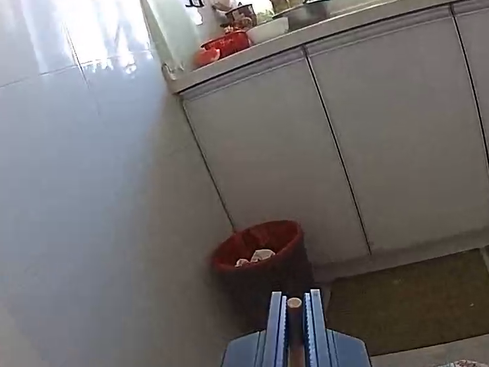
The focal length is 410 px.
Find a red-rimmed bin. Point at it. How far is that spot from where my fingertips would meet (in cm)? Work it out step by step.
Where the fingertips would meet: pixel (299, 317), depth ≈ 12.9 cm
Red-rimmed bin: pixel (287, 270), depth ≈ 101.7 cm
Ahead = object depth − fingertip depth = 101.7 − 12.9 = 88.8 cm
Right of the fingertips ≈ -2.3 cm
Down from the fingertips ≈ 12.9 cm
Distance = √(ahead² + right² + down²) = √(88.8² + (-2.3)² + 12.9²) = 89.8 cm
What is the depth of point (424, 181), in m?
1.11
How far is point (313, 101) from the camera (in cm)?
107.2
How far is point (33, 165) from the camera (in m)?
0.62
